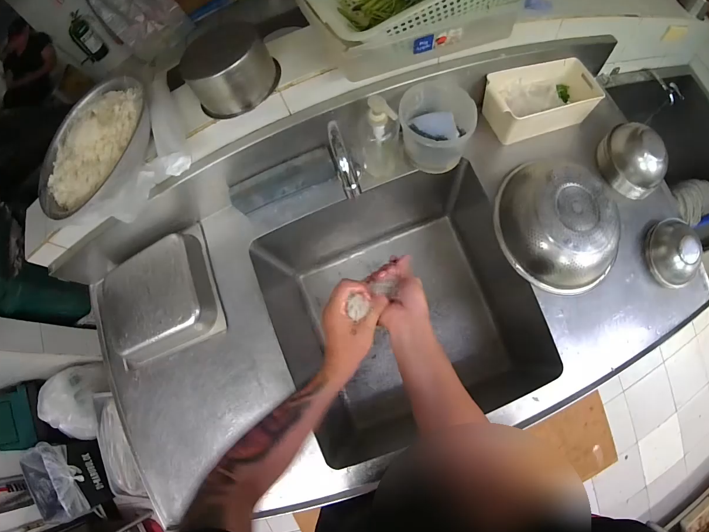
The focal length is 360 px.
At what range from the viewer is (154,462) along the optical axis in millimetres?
646

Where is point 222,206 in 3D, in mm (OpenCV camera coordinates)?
(-298, -135, 772)

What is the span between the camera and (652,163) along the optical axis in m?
0.539

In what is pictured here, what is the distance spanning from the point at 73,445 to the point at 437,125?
1.680 meters

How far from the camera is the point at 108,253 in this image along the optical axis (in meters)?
0.728

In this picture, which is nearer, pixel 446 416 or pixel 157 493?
pixel 446 416

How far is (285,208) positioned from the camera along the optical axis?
2.424 ft

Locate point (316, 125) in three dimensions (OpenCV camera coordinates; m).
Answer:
(-0.072, -0.260, 0.632)

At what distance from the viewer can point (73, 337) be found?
119.7cm

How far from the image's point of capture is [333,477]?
1.991 ft

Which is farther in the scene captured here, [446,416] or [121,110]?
[121,110]

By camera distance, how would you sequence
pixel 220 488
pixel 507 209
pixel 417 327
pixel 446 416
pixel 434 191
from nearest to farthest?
pixel 220 488 → pixel 446 416 → pixel 417 327 → pixel 507 209 → pixel 434 191

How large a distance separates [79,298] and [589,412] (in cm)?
204.2

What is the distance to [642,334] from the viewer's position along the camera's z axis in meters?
0.566

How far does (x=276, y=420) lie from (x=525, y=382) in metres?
0.705

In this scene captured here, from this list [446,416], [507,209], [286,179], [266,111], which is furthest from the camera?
[286,179]

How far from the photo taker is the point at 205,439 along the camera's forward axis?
2.128ft

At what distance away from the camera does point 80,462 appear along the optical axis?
0.979 meters

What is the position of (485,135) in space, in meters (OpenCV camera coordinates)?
(0.281, -0.288, 0.714)

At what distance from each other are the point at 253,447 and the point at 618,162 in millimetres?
845

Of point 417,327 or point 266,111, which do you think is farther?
point 266,111

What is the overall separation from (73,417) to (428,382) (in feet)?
4.603

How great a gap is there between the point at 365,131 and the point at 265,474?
0.562 meters
